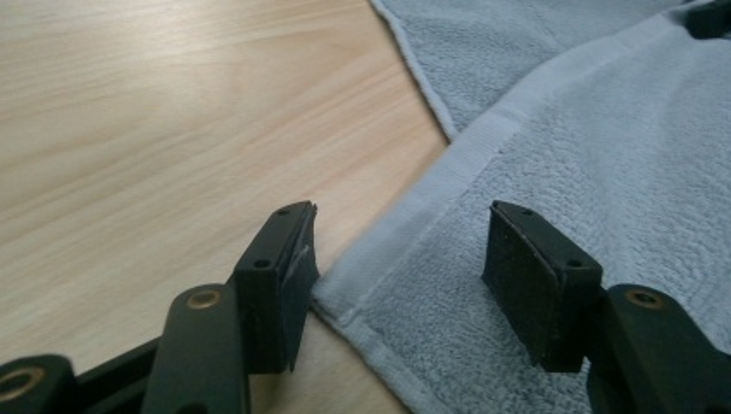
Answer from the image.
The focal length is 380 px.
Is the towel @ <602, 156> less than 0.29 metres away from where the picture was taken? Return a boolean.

true

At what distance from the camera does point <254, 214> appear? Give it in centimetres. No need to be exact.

12 centimetres

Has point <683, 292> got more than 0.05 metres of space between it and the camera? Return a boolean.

true

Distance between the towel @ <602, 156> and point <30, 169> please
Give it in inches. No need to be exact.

9 inches

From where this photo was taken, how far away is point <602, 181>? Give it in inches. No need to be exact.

6 inches

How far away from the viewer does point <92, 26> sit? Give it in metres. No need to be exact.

0.15 metres

